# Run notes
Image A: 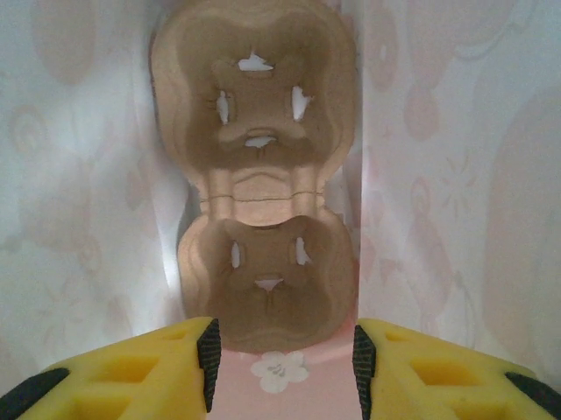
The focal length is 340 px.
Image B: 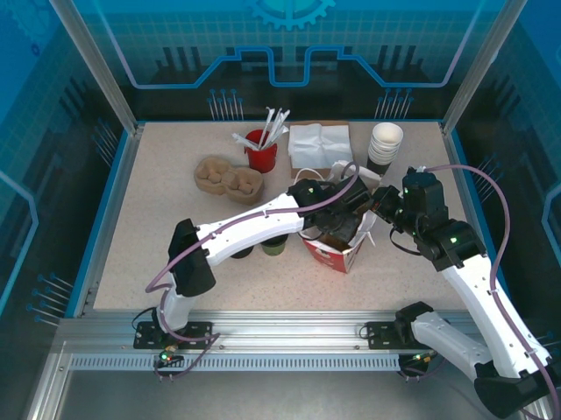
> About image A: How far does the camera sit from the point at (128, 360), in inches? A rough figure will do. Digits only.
3
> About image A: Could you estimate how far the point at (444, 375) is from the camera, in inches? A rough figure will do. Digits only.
3
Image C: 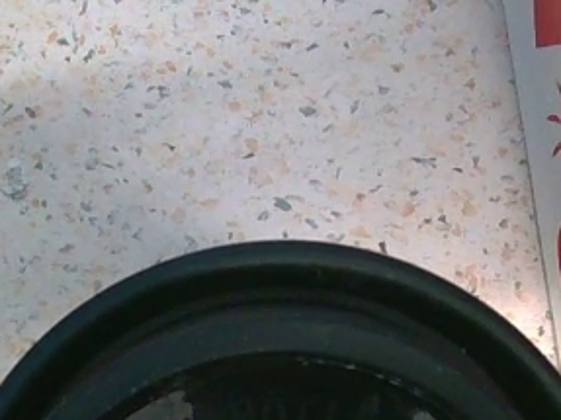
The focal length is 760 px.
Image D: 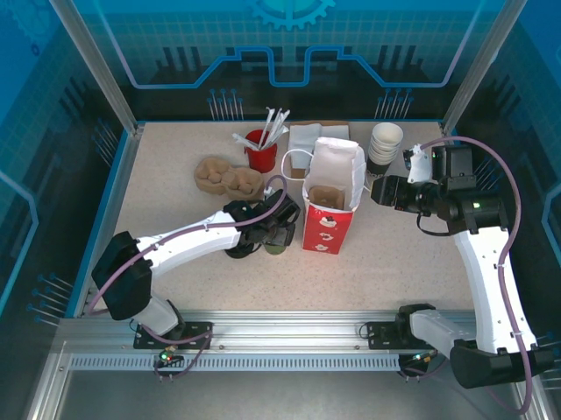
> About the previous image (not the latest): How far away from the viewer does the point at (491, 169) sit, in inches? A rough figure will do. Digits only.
8
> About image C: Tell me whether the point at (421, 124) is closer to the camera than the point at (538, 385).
No.
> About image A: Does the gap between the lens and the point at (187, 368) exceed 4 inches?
No.
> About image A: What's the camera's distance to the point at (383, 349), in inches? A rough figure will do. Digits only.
3
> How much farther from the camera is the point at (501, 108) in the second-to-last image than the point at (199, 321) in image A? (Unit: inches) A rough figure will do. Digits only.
5
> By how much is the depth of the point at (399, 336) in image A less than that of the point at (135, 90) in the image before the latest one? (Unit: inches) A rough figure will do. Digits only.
5
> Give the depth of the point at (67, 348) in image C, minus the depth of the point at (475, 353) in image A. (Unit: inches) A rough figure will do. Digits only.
1
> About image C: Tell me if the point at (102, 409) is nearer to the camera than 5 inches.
Yes.
